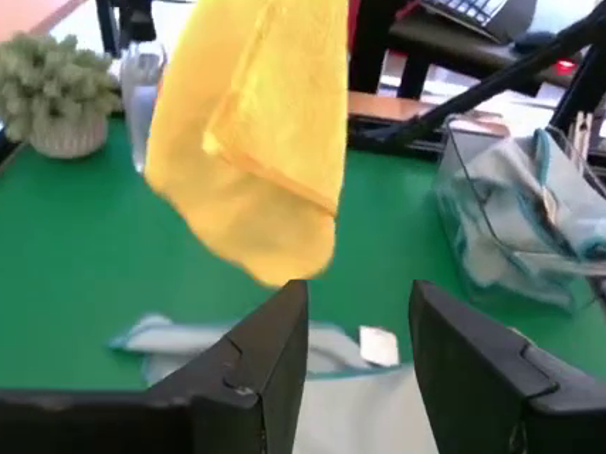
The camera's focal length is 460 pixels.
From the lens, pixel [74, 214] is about 520 mm away.
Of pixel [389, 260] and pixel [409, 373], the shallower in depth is pixel [409, 373].
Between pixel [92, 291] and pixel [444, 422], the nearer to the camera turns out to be pixel [444, 422].
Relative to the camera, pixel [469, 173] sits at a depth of 504 mm.
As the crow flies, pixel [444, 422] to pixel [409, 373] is 321 mm.
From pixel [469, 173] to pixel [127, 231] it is 383 mm.
